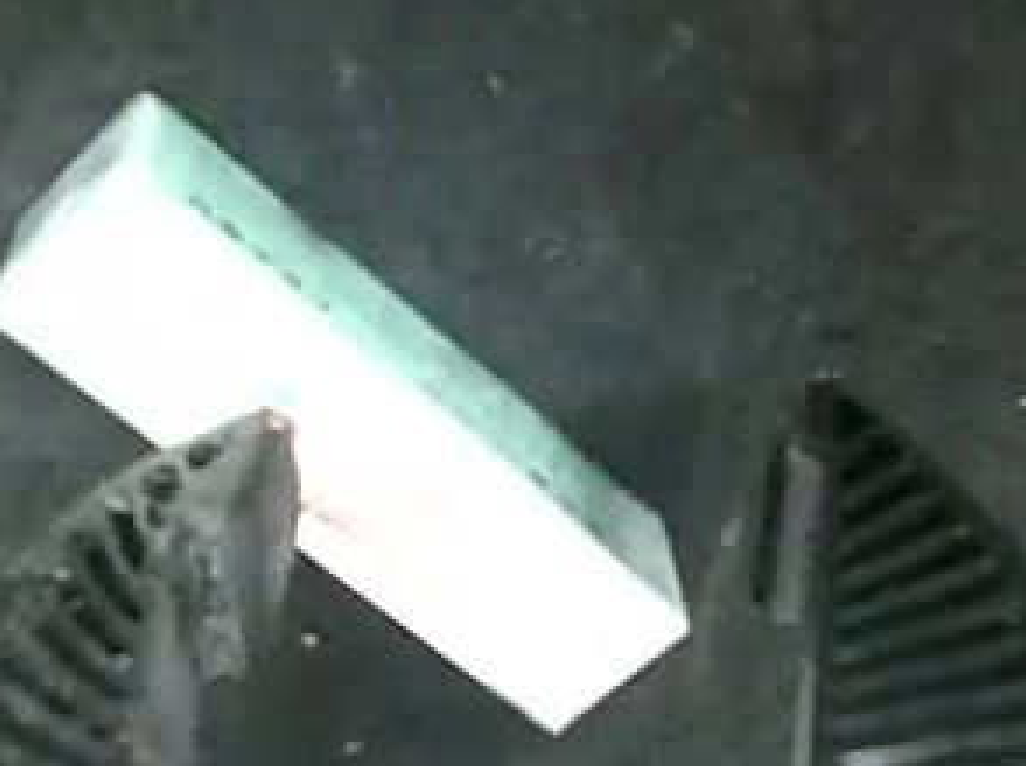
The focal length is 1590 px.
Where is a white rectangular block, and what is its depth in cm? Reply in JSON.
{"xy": [166, 281], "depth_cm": 11.7}
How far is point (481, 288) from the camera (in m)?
0.127
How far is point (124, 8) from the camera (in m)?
0.115
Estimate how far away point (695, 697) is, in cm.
14.6
